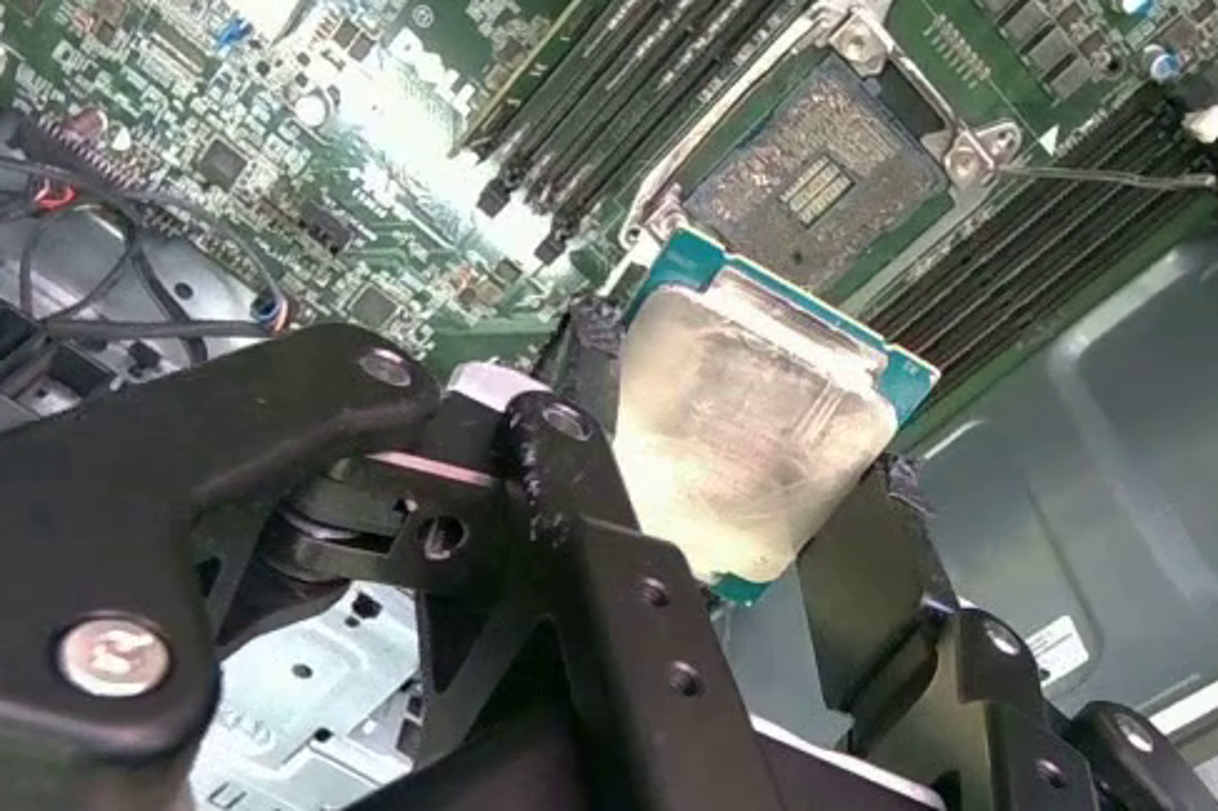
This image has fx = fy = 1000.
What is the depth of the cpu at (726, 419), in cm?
15.3
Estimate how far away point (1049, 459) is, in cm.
28.8
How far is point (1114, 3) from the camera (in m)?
0.26
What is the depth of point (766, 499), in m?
0.15
